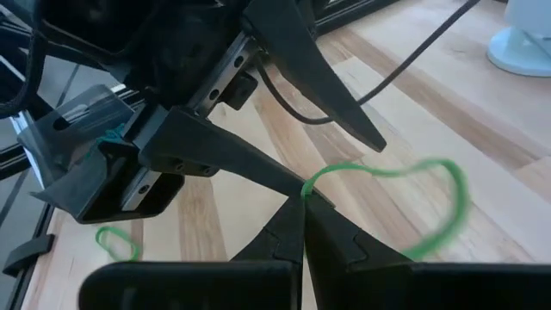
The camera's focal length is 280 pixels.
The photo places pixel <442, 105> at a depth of 31.5cm.
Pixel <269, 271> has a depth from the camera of 3.5cm.
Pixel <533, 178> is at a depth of 23.3cm.
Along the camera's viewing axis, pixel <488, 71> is 32.9cm out.
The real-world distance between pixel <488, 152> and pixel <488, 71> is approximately 13.0cm.
